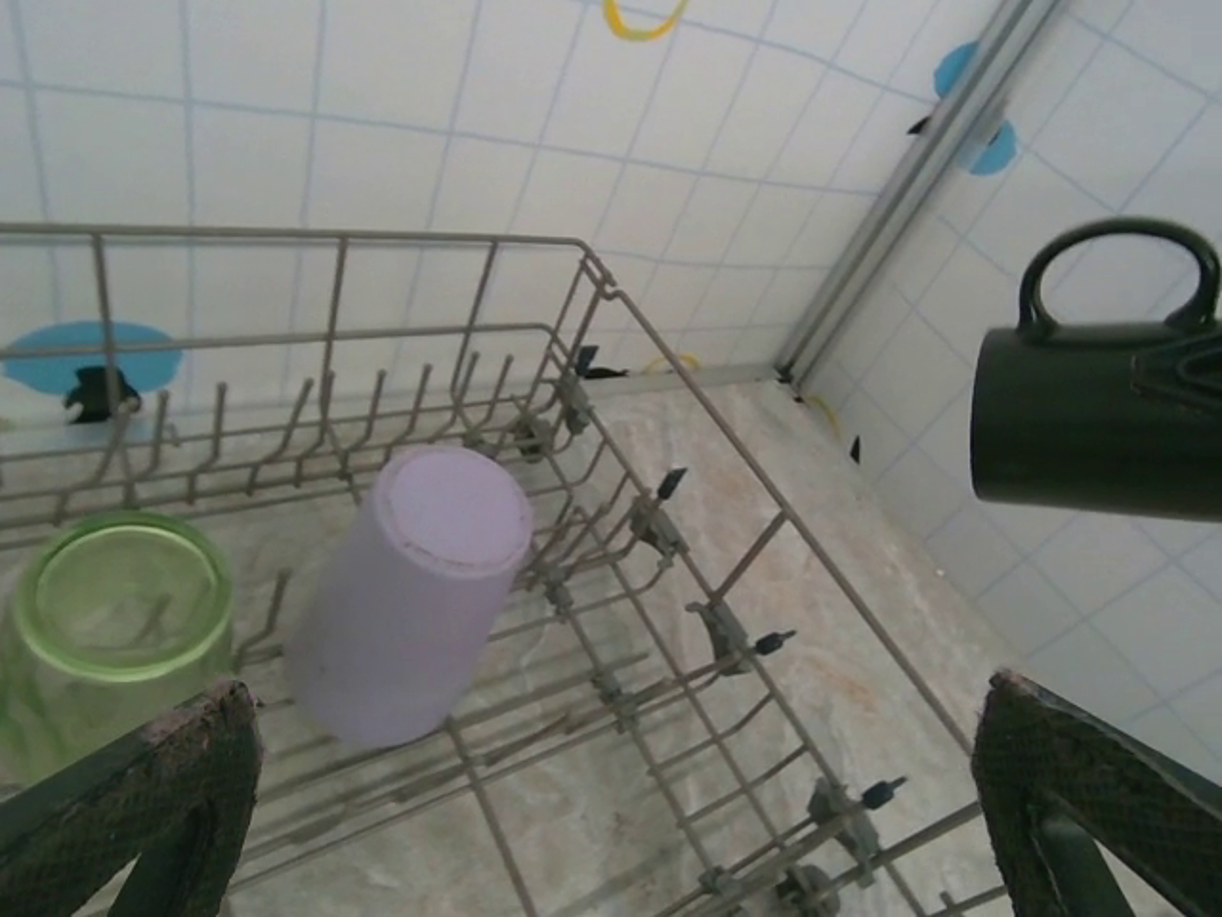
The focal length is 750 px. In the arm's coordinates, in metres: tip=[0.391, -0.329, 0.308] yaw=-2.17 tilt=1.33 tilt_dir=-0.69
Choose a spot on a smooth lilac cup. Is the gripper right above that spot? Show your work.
Smooth lilac cup: pixel (384, 650)
Where the gripper would land: below the image
Offset right in the image ≈ -0.028 m
Offset up in the image ≈ 0.117 m
Image right, in the arm's axes = (cos(yaw), sin(yaw)) = (cos(-2.17), sin(-2.17)) = (-0.564, -0.826)
Image up, in the arm's axes = (-sin(yaw), cos(yaw)) = (0.826, -0.564)
Move = offset right × image right + offset up × image up = -0.028 × (-0.564, -0.826) + 0.117 × (0.826, -0.564) = (0.112, -0.043) m
Target = tip + move = (0.391, -0.329) + (0.112, -0.043) = (0.503, -0.372) m
Distance to move = √(0.112² + (-0.043)²) = 0.120 m
Lined up (within 0.02 m)? 0.120 ≥ 0.02, so no
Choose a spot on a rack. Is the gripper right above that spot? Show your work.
Rack: pixel (252, 463)
Where the gripper would land: below the image
Offset right in the image ≈ -0.131 m
Offset up in the image ≈ 0.292 m
Image right, in the arm's axes = (cos(yaw), sin(yaw)) = (cos(-2.17), sin(-2.17)) = (-0.564, -0.826)
Image up, in the arm's axes = (-sin(yaw), cos(yaw)) = (0.826, -0.564)
Move = offset right × image right + offset up × image up = -0.131 × (-0.564, -0.826) + 0.292 × (0.826, -0.564) = (0.315, -0.056) m
Target = tip + move = (0.391, -0.329) + (0.315, -0.056) = (0.706, -0.385) m
Distance to move = √(0.315² + (-0.056)²) = 0.320 m
Lined up (within 0.02 m)? 0.320 ≥ 0.02, so no
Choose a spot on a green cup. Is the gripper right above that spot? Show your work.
Green cup: pixel (117, 629)
Where the gripper would land: below the image
Offset right in the image ≈ -0.114 m
Offset up in the image ≈ 0.098 m
Image right, in the arm's axes = (cos(yaw), sin(yaw)) = (cos(-2.17), sin(-2.17)) = (-0.564, -0.826)
Image up, in the arm's axes = (-sin(yaw), cos(yaw)) = (0.826, -0.564)
Move = offset right × image right + offset up × image up = -0.114 × (-0.564, -0.826) + 0.098 × (0.826, -0.564) = (0.145, 0.039) m
Target = tip + move = (0.391, -0.329) + (0.145, 0.039) = (0.536, -0.290) m
Distance to move = √(0.145² + 0.039²) = 0.150 m
Lined up (within 0.02 m)? 0.150 ≥ 0.02, so no
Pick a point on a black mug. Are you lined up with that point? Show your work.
Black mug: pixel (1096, 419)
Where the gripper would land: below the image
Offset right in the image ≈ 0.206 m
Offset up in the image ≈ 0.176 m
Image right, in the arm's axes = (cos(yaw), sin(yaw)) = (cos(-2.17), sin(-2.17)) = (-0.564, -0.826)
Image up, in the arm's axes = (-sin(yaw), cos(yaw)) = (0.826, -0.564)
Move = offset right × image right + offset up × image up = 0.206 × (-0.564, -0.826) + 0.176 × (0.826, -0.564) = (0.029, -0.269) m
Target = tip + move = (0.391, -0.329) + (0.029, -0.269) = (0.420, -0.598) m
Distance to move = √(0.029² + (-0.269)²) = 0.271 m
Lined up (within 0.02 m)? 0.271 ≥ 0.02, so no
